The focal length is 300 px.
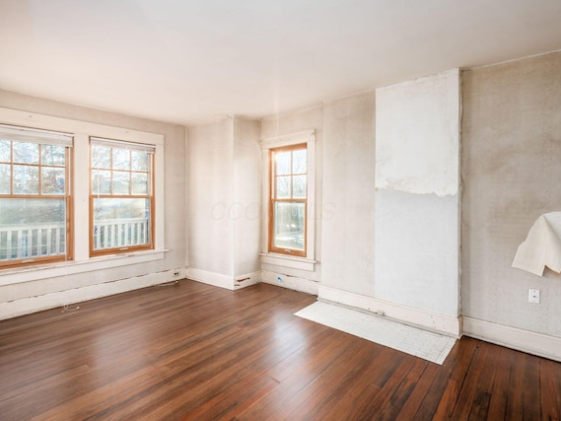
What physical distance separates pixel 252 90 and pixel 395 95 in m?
1.64

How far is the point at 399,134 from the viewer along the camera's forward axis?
3.41 m

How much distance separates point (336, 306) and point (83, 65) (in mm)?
3875

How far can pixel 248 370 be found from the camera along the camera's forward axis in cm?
246

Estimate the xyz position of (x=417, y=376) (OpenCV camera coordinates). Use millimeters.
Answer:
(1084, 1312, 2417)

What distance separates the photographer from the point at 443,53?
2.74m

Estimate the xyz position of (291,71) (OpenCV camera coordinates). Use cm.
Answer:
(11, -142, 307)

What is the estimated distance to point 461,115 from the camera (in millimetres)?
3107

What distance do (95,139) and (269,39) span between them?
3.09m

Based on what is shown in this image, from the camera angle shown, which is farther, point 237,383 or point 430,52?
point 430,52

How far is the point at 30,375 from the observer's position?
92.3 inches

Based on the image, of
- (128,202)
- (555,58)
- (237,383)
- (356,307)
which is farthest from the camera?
(128,202)

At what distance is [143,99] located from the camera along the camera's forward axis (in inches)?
150

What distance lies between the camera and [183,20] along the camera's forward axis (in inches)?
85.2

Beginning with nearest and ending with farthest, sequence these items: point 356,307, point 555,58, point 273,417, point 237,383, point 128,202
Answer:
point 273,417
point 237,383
point 555,58
point 356,307
point 128,202

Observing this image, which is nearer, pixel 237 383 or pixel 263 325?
pixel 237 383

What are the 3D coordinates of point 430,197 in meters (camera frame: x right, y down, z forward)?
(1.58, -0.14, 3.22)

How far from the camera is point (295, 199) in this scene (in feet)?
15.1

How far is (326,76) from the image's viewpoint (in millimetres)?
3222

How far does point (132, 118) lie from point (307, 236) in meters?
3.23

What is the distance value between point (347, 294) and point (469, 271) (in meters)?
1.38

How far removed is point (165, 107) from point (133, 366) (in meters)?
3.26
